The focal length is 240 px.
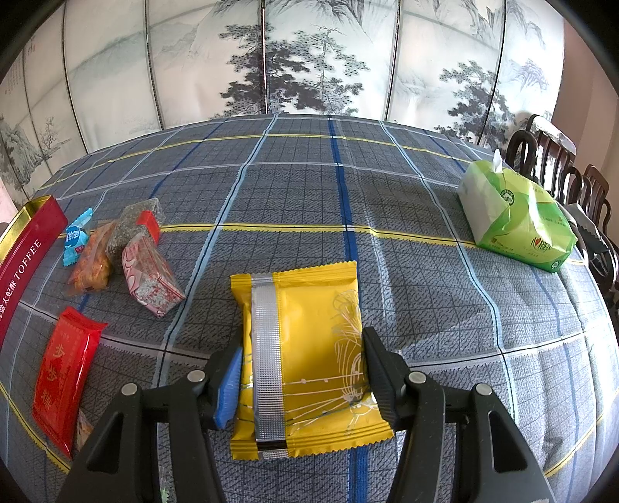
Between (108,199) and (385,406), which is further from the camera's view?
(108,199)

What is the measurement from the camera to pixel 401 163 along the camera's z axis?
271 millimetres

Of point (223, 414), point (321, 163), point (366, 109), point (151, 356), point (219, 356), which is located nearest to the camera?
point (223, 414)

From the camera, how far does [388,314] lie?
133 millimetres

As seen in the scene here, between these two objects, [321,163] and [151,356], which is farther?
[321,163]

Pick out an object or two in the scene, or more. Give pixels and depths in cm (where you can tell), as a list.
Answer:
- pink-wrapped block (149,275): 11.3 cm
- orange snack (93,263)
- grey block (135,224): 14.8 cm
- checked tablecloth (294,186): 22.1 cm
- blue candy (77,240)
- green tissue pack (518,217)

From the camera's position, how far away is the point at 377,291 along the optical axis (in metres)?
0.145

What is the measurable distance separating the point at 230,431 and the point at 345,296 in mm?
90

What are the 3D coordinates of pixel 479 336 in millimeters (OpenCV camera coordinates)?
(113, 44, 118)

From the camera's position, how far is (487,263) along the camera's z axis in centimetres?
16.4

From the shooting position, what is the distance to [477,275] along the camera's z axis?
15.5 cm

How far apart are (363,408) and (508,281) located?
173 mm

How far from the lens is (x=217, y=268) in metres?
0.156

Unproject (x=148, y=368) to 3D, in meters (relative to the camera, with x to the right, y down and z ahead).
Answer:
(-0.091, 0.059, 0.108)

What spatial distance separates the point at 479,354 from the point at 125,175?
45.7cm

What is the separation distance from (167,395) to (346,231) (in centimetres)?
15.9

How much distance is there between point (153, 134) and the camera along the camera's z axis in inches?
15.87

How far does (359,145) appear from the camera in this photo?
0.301 metres
